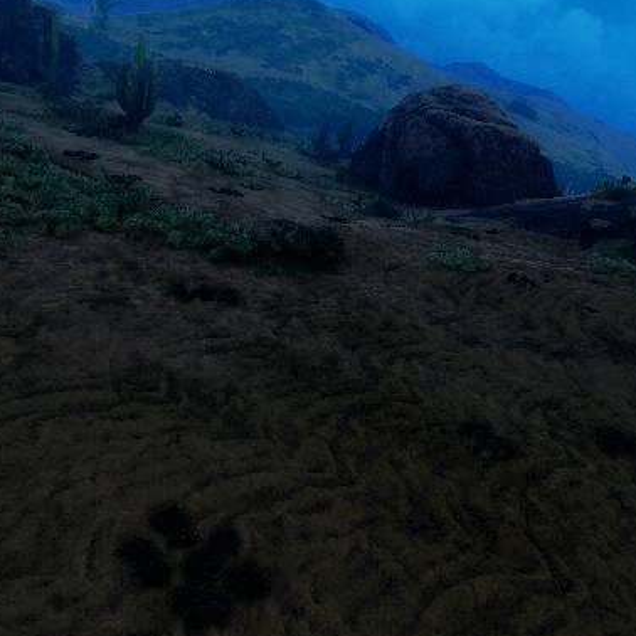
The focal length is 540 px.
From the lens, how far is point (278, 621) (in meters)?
2.37

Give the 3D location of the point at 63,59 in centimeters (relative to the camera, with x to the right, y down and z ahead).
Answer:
(-1371, -1416, 3252)

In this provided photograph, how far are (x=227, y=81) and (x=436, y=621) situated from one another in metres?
43.0

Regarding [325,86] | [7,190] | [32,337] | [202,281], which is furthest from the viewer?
[325,86]

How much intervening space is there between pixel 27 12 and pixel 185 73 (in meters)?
11.9

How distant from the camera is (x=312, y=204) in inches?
547

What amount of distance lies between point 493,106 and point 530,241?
12685mm

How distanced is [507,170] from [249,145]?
14.2 meters

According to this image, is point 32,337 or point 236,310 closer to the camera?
point 32,337

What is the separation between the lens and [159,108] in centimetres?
3590

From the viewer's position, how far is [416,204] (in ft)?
64.7

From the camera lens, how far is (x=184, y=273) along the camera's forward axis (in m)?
6.71

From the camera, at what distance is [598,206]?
40.1ft

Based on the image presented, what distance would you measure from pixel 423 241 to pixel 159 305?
20.9 feet

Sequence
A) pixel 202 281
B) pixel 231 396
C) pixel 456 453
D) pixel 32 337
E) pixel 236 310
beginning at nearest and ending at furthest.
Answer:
1. pixel 456 453
2. pixel 231 396
3. pixel 32 337
4. pixel 236 310
5. pixel 202 281

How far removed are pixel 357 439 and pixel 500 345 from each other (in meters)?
2.85

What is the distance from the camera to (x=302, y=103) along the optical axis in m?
65.0

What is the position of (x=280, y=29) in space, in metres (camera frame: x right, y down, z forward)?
(-4.59, -39.15, 76.21)

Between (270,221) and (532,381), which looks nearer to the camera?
(532,381)

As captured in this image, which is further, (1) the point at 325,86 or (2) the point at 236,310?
(1) the point at 325,86

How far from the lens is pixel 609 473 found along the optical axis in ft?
12.8

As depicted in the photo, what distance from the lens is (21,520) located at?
108 inches

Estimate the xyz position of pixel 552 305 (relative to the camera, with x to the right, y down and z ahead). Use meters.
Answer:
(3.25, -0.18, 7.05)
